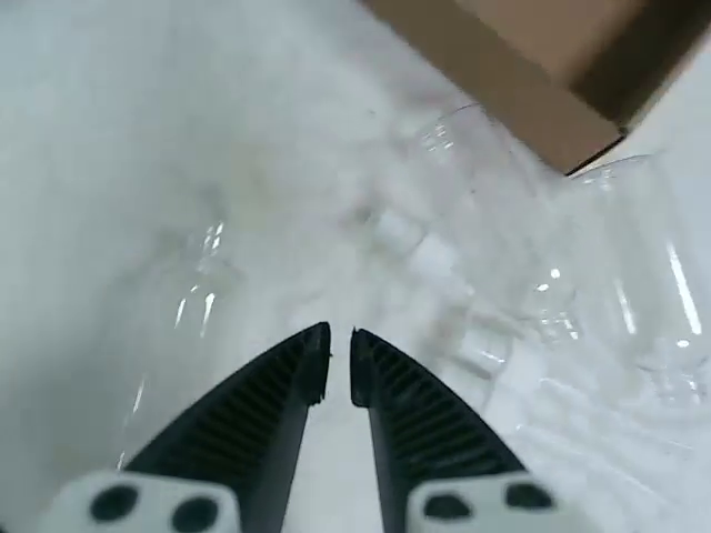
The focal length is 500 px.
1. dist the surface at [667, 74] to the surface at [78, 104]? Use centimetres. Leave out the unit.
26.6
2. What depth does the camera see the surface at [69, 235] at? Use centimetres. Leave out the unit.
22.5
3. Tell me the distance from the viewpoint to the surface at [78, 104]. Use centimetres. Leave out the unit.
23.4
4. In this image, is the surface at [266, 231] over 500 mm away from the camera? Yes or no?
No
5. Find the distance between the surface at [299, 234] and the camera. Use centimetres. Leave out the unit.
23.6
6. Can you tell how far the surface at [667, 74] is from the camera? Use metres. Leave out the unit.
0.219
